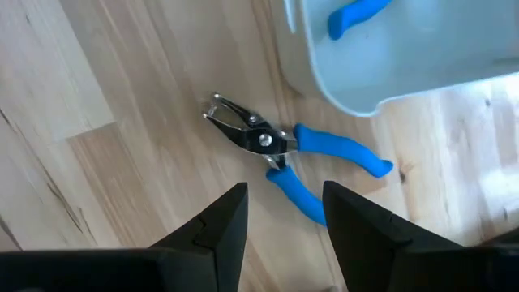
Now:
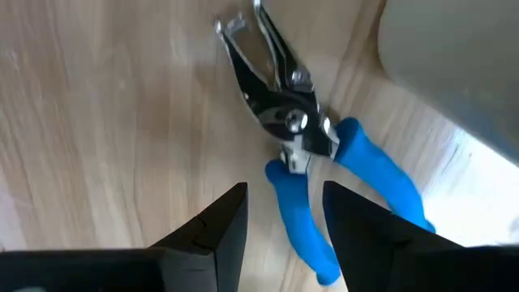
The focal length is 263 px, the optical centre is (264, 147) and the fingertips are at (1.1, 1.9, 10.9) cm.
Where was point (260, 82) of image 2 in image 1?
[237, 130]
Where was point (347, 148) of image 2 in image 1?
[301, 139]
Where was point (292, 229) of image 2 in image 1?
[303, 206]
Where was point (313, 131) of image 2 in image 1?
[277, 139]
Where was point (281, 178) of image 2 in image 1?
[277, 176]
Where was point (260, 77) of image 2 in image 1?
[236, 127]
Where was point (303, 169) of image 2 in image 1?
[284, 163]
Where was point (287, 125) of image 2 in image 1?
[261, 142]
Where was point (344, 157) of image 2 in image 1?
[303, 144]
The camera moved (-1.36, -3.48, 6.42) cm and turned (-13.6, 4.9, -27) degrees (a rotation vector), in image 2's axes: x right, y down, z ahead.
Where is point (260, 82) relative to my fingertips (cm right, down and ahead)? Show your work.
In image 1: (237, 130)
Lens distortion: small
Corrected for the turn = (237, 130) rotated by (13.6, -4.9, 27) degrees = (239, 50)
Shift in y = 50 - 82 = -32 px
Pixels from centre = 50 - 147 = -97 px
Depth = (focal length × move down - pixels from centre × move ahead) / shift = (263 × (-3.48) - (-97) × 6.42) / (-32) = (-915.24 - (-622.74)) / (-32) = -292.5 / (-32) = 9.1 cm
Right of the camera = (x - centre x) × depth / focal length = (260 - 264) × 9.1 / 263 = -0.1 cm
Down from the camera = (y - centre y) × depth / focal length = (82 - 147) × 9.1 / 263 = -2.2 cm
From the fingertips = (right, down, depth) - fingertips = (-0.1, -2.2, 9.1) - (1.1, 1.9, 10.9) = (-1.2, -4.1, -1.8) cm
Between the fingers? no
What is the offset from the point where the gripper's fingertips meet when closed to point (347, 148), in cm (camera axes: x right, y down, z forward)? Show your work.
In image 1: (301, 139)
Lens distortion: small
Corrected for the turn = (301, 139) rotated by (13.6, -4.9, 27) degrees = (294, 91)
Shift in y = 91 - 148 = -57 px
Pixels from centre = 91 - 147 = -56 px
Depth = (focal length × move down - pixels from centre × move ahead) / shift = (263 × (-3.48) - (-56) × 6.42) / (-57) = (-915.24 - (-359.52)) / (-57) = -555.72 / (-57) = 9.7 cm
Right of the camera = (x - centre x) × depth / focal length = (347 - 264) × 9.7 / 263 = 3.1 cm
Down from the camera = (y - centre y) × depth / focal length = (148 - 147) × 9.7 / 263 = 0.0 cm
From the fingertips = (right, down, depth) - fingertips = (3.1, 0.0, 9.7) - (1.1, 1.9, 10.9) = (2.0, -1.9, -1.2) cm
Between the fingers? no
